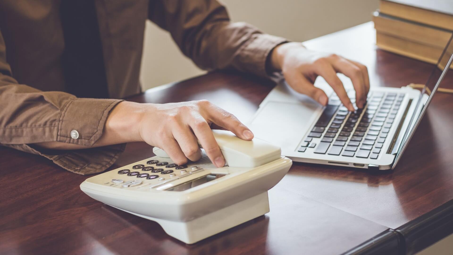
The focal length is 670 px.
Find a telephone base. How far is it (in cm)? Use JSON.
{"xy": [214, 220], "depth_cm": 76.1}
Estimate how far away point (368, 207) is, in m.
0.806
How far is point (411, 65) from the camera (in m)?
1.273
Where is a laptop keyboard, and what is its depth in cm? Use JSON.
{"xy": [354, 126], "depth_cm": 98.4}
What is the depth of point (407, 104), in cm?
104.7
